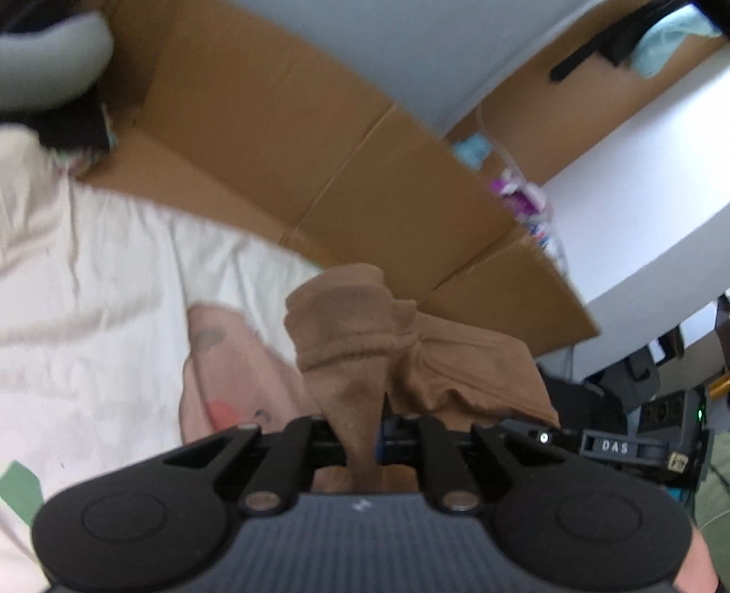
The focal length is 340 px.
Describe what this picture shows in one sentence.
A black gripper holds a piece of brown fabric above a pale printed sheet, with an open cardboard box behind it.
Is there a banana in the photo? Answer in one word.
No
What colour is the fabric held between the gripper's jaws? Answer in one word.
Brown
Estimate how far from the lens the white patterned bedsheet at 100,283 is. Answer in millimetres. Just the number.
201
